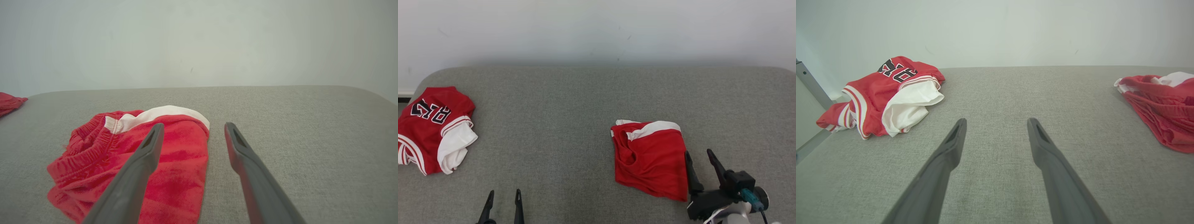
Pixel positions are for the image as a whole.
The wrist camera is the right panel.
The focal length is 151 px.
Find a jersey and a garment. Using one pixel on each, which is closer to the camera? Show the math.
Jersey: pixel (889, 93), depth ≈ 26.9 cm
Garment: pixel (1163, 106), depth ≈ 19.3 cm
Comparison: 19.3 < 26.9
Answer: garment
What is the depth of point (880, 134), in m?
0.226
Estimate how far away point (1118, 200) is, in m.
0.149
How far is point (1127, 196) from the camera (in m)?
0.150
